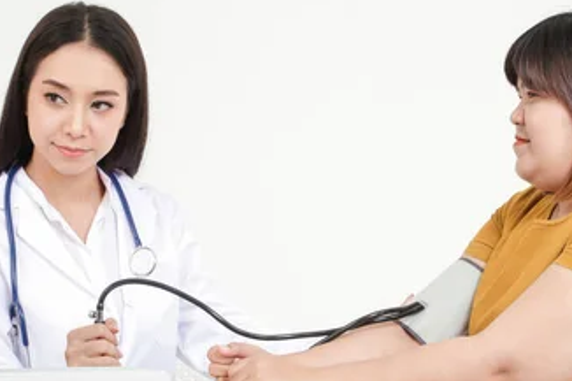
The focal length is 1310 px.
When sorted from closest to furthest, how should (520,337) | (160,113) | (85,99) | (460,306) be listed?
1. (520,337)
2. (460,306)
3. (85,99)
4. (160,113)

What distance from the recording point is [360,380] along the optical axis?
5.45 ft

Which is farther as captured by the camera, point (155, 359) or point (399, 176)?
point (399, 176)

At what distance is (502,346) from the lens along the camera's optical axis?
62.9 inches

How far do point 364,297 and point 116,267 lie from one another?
1.64 metres

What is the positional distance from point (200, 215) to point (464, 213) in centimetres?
79

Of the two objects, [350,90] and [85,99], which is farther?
[350,90]

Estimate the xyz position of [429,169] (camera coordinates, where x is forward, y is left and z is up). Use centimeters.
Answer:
(395, -43, 6)

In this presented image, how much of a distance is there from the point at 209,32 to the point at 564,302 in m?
2.47

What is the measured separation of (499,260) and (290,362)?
0.36 meters

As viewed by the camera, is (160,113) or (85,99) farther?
(160,113)

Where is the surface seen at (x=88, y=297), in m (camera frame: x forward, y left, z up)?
(2.31, 0.35, -0.19)

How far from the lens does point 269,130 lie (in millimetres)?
3933

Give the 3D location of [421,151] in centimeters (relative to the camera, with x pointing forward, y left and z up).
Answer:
(396, -41, 12)

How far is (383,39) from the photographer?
3972 millimetres

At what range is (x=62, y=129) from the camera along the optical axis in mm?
2294

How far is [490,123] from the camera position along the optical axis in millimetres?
3955

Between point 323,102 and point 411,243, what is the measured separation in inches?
19.6

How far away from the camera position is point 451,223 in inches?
155

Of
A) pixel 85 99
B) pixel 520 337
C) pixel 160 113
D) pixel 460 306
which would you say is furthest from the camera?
pixel 160 113

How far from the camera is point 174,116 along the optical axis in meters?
3.89

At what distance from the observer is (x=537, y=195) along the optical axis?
1.98 metres

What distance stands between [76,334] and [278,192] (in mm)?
2000
